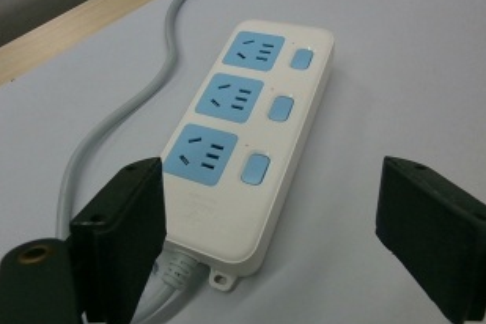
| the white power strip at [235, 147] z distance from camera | 18.8 cm. |
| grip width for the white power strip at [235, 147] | 7.1 cm. |
